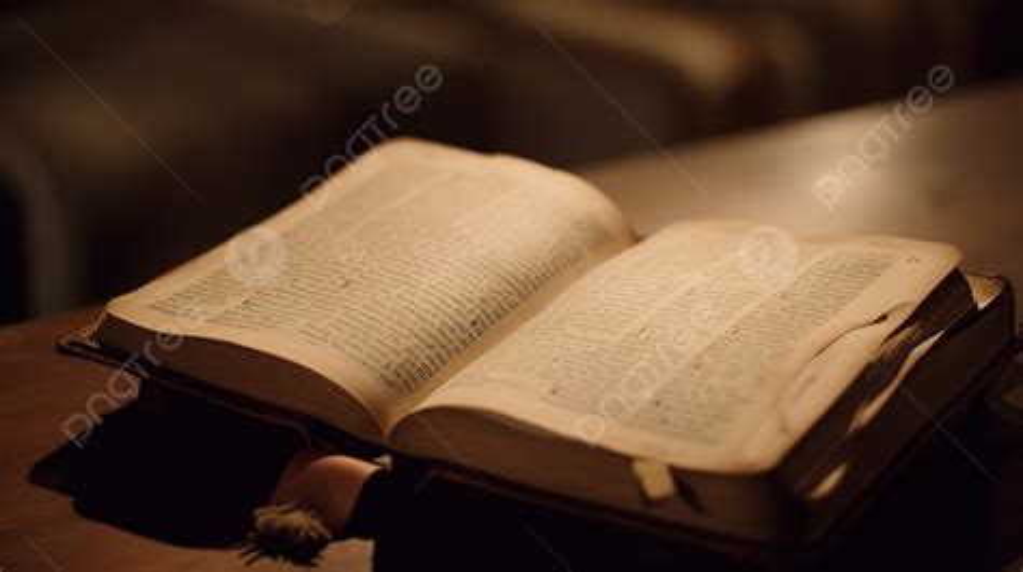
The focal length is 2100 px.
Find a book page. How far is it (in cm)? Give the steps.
Location: (698, 339)
Endpoints: (426, 404), (957, 262)
Apparent size = √((957 - 426)² + (404 - 262)²) = 550 px
Real size ≈ 16.2 cm
Distance from the camera = focal length × real size / apparent size = 2100 × 16.2 / 550 = 61.9 cm
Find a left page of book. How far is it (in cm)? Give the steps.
Location: (385, 275)
Endpoints: (113, 344), (618, 214)
Apparent size = √((618 - 113)² + (344 - 214)²) = 521 px
Real size ≈ 17.1 cm
Distance from the camera = focal length × real size / apparent size = 2100 × 17.1 / 521 = 68.9 cm
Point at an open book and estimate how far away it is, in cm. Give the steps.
Location: (568, 335)
Endpoints: (121, 296), (989, 361)
Apparent size = √((989 - 121)² + (361 - 296)²) = 870 px
Real size ≈ 26.4 cm
Distance from the camera = focal length × real size / apparent size = 2100 × 26.4 / 870 = 63.7 cm
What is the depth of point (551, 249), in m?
0.70
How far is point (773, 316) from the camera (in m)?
0.62
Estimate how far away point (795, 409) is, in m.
0.57
